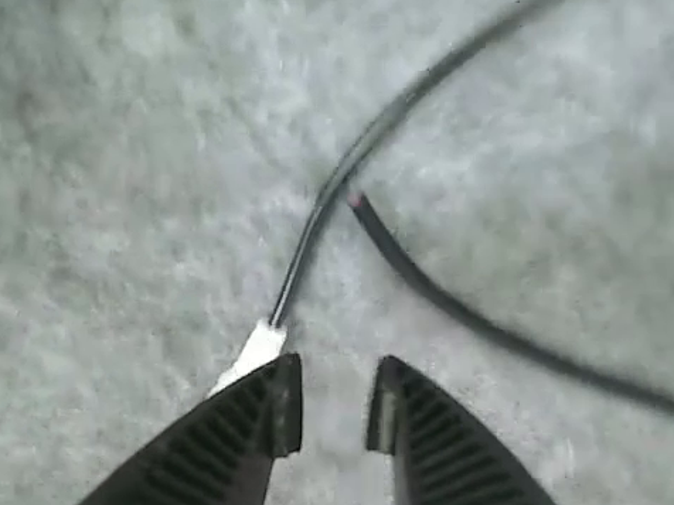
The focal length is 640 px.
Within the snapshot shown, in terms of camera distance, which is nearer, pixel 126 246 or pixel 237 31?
pixel 237 31

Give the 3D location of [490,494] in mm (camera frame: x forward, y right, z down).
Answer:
(90, 22, 35)

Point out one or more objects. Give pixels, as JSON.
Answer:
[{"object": "plug", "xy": [249, 357]}]

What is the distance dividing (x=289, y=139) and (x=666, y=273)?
0.296 feet

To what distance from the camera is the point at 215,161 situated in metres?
0.137

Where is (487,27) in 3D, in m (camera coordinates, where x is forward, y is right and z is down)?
(0.123, 0.029, -0.043)

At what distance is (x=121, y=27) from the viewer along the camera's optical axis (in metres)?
0.125

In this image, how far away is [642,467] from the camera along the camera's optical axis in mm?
170

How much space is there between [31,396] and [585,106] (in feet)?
0.493

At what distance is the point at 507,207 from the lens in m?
0.139

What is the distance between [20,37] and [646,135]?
126 millimetres

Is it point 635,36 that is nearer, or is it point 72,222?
point 635,36

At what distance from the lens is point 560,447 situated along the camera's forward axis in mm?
169

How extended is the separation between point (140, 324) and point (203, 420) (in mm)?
59

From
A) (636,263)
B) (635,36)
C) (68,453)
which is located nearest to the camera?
(635,36)

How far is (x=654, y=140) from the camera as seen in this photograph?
13.1 cm

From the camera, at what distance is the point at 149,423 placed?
17.0 centimetres

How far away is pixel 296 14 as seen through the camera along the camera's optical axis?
4.84 inches
